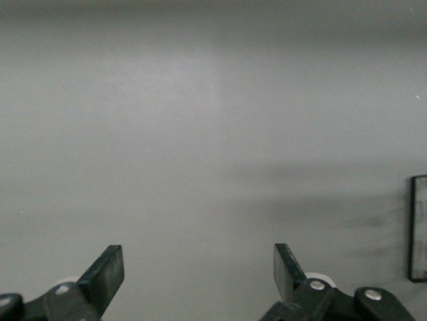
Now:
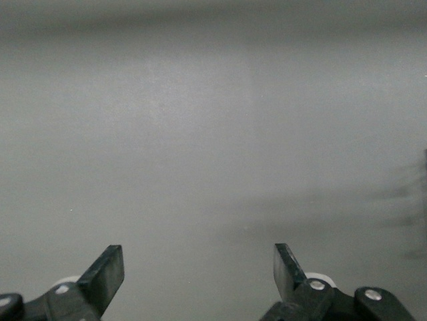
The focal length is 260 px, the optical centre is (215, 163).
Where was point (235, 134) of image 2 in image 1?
[199, 144]
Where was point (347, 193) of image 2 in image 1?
[317, 217]
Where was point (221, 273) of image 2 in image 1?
[177, 285]
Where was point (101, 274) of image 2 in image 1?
on the gripper
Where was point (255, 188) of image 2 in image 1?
[218, 203]
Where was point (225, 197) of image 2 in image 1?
[185, 209]
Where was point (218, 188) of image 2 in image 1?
[178, 200]
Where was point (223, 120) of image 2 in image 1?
[188, 128]
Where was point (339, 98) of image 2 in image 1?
[318, 114]
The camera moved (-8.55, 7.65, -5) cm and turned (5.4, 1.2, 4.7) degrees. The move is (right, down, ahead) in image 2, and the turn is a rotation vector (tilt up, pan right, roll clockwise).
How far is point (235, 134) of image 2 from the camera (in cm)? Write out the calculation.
In image 1: (199, 144)
Lens distortion: small
With the camera's turn undone = (199, 144) rotated by (-5.4, -1.2, -4.7) degrees = (193, 170)
Parallax in x = 193 - 235 = -42 px
Pixels from centre = 193 - 215 = -22 px
Depth = (focal length * move right - pixels from centre * move ahead) / parallax = (260 * (-8.55) - (-22) * (-5)) / (-42) = (-2223 - 110) / (-42) = -2333 / (-42) = 55.5 cm
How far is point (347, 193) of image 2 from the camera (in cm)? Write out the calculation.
In image 1: (317, 217)
Lens distortion: small
With the camera's turn undone = (317, 217) rotated by (-5.4, -1.2, -4.7) degrees = (318, 234)
Parallax in y = 234 - 193 = 41 px
Pixels from centre = 234 - 163 = 71 px
Depth = (focal length * move down - pixels from centre * move ahead) / parallax = (260 * 7.65 - 71 * (-5)) / 41 = (1989 - (-355)) / 41 = 2344 / 41 = 57.2 cm
